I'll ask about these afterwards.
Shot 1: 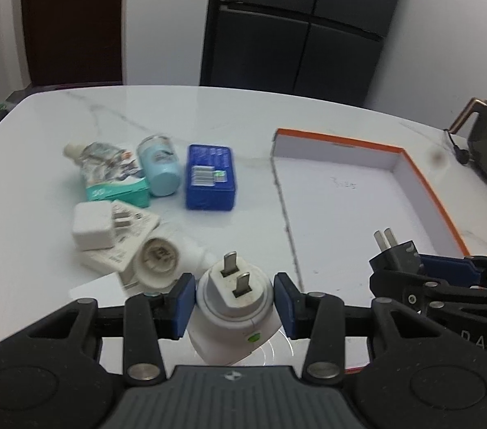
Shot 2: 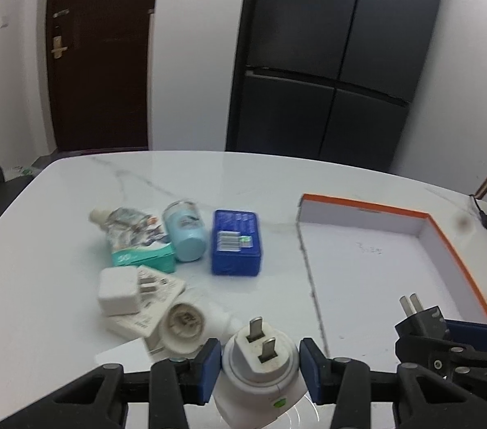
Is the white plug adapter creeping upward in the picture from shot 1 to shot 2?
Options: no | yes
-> no
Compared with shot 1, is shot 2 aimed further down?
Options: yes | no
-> no
